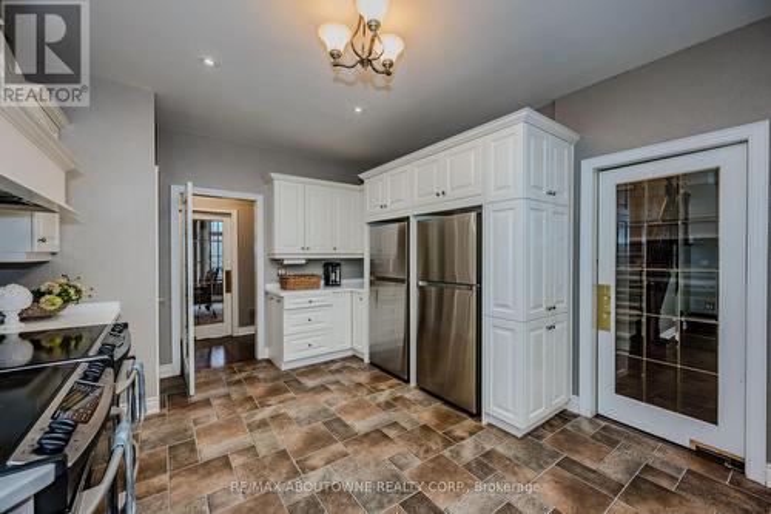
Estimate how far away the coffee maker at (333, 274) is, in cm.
461.7
